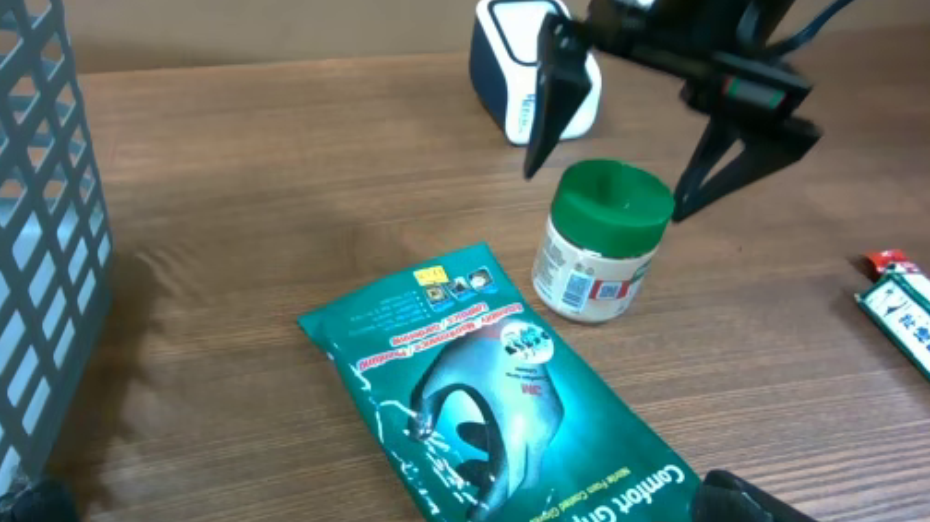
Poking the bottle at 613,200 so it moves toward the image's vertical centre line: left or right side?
right
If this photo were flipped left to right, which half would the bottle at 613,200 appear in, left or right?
left
